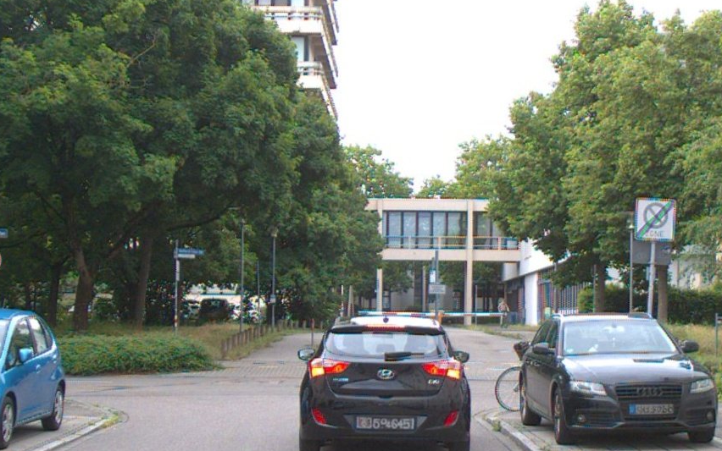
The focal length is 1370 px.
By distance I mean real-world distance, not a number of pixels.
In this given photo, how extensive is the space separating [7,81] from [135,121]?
357 centimetres

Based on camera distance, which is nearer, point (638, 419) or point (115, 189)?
point (638, 419)

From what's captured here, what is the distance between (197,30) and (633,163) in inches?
757

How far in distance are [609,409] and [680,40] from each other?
40.4 metres

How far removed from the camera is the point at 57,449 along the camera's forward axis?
52.1 feet

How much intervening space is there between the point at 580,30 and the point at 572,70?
2612 millimetres

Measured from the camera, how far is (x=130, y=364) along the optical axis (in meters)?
33.4

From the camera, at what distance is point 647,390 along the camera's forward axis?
14817 mm

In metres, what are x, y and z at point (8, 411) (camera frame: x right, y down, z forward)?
(-3.99, 2.01, 15.48)

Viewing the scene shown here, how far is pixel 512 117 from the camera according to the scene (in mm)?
58659

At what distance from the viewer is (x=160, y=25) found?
41137 mm

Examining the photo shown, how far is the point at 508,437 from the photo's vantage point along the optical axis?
55.5ft

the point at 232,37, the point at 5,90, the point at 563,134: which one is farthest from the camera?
the point at 563,134

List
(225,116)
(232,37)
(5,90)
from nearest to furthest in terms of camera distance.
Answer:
(5,90) < (225,116) < (232,37)

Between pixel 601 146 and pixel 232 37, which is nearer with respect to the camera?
pixel 232 37

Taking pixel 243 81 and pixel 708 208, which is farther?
pixel 708 208

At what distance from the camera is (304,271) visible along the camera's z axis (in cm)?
6593

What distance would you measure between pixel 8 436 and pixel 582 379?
650 cm

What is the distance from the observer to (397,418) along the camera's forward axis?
13.6m

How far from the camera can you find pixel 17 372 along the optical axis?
15.8 meters

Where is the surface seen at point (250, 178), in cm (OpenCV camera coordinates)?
(-317, -127, 3944)

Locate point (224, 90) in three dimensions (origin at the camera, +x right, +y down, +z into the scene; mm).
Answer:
(-3808, -3580, 38688)

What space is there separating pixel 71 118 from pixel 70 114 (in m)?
0.17
